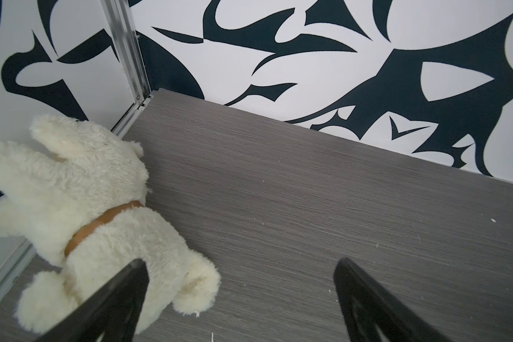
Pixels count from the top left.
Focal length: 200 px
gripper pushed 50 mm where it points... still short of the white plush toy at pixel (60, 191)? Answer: yes
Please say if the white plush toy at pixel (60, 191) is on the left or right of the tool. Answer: left
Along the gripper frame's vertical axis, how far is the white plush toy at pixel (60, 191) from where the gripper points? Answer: down 25 mm
